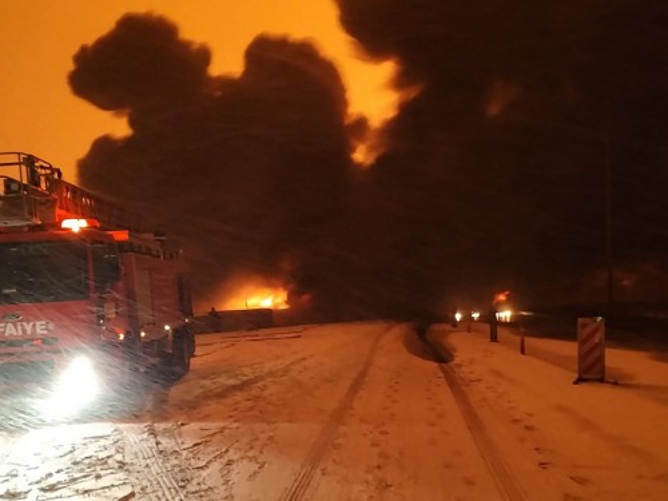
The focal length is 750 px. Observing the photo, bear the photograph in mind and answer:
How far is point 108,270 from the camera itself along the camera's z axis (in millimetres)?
12473

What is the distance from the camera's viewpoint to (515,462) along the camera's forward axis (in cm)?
741

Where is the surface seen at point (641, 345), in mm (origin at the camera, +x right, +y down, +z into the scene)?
(8689, 2677, 21016)

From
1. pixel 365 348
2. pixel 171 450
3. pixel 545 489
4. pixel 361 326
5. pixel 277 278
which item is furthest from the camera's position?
pixel 277 278

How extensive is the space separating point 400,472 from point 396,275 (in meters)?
51.1

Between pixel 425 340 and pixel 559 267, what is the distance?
29.2 m

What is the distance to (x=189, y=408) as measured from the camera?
38.7ft

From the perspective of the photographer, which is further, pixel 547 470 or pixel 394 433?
pixel 394 433

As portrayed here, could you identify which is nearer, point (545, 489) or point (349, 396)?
point (545, 489)

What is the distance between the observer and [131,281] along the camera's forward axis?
13362 millimetres

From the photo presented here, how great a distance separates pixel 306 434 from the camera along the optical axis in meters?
9.12

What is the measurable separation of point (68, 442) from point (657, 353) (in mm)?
14464

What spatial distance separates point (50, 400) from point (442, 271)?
154ft

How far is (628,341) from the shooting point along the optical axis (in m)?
22.7

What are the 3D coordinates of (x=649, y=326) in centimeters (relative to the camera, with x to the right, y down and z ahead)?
(1236, 298, 2913)

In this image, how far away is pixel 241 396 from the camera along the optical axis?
12.9 m

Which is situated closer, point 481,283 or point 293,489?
point 293,489

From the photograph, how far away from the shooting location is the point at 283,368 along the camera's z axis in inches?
692

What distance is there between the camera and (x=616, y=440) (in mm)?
8383

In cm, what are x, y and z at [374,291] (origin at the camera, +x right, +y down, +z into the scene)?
(315, 320, 5773)

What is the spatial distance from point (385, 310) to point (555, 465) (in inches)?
1978

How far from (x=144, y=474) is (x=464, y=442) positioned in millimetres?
3505

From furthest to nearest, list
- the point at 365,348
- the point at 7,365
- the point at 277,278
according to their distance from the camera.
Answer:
the point at 277,278, the point at 365,348, the point at 7,365
